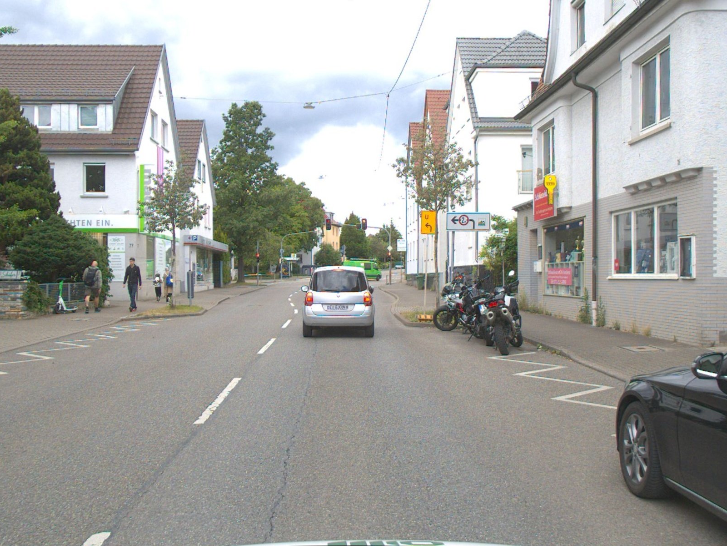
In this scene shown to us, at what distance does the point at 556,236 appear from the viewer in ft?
76.7

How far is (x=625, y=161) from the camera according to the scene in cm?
1677

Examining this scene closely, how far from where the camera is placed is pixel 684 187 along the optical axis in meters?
14.0

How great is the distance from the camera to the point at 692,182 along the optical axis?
1375cm

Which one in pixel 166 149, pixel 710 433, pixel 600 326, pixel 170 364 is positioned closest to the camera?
pixel 710 433

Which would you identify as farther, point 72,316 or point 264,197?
point 264,197

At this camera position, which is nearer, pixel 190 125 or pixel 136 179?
pixel 136 179

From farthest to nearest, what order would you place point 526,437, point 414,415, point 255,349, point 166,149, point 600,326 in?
point 166,149, point 600,326, point 255,349, point 414,415, point 526,437

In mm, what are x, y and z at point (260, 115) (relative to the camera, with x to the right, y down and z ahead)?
(-10706, -15484, 75558)

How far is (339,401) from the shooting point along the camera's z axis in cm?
860

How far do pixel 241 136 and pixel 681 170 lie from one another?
63.7m

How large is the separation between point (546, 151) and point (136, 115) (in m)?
21.1

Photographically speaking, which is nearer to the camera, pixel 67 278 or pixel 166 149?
pixel 67 278

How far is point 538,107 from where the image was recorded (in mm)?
22001

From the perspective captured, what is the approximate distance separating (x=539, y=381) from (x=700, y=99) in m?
6.32

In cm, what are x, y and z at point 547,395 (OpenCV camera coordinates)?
(231, 147, 931)

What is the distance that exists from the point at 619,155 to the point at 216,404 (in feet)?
40.7

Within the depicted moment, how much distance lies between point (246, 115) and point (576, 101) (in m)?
59.8

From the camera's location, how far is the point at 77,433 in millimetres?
6937

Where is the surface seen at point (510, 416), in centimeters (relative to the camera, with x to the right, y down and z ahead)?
(157, 146, 792)

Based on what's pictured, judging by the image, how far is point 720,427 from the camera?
4222mm

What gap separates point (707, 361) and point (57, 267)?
85.5 ft

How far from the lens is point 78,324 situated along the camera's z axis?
821 inches
